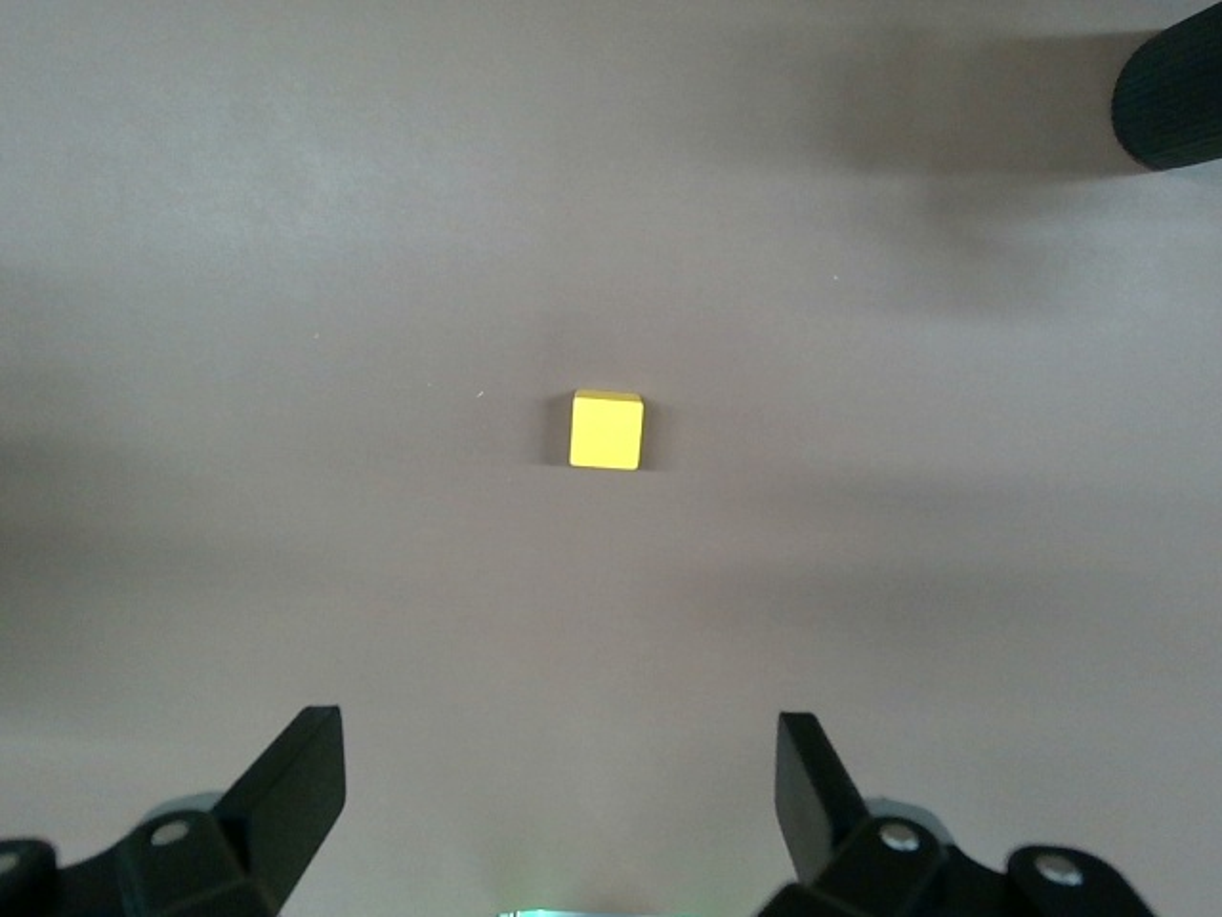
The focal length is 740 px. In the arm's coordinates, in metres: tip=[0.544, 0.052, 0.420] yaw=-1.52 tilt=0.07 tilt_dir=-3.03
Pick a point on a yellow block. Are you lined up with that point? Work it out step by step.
Yellow block: pixel (608, 419)
Where the gripper would land: (593, 446)
Error right in the picture ≈ 0.011 m
Error up in the picture ≈ 0.020 m
Picture right, in the arm's axes = (cos(yaw), sin(yaw)) = (cos(-1.52), sin(-1.52)) = (0.051, -0.999)
Picture up, in the arm's axes = (-sin(yaw), cos(yaw)) = (0.999, 0.051)
Move = error right × picture right + error up × picture up = 0.011 × (0.051, -0.999) + 0.020 × (0.999, 0.051) = (0.021, -0.010) m
Target = tip + move = (0.544, 0.052) + (0.021, -0.010) = (0.565, 0.042) m
Length of the move = √(0.021² + (-0.010)²) = 0.023 m
Lined up (within 0.02 m)? 0.023 ≥ 0.02, so no
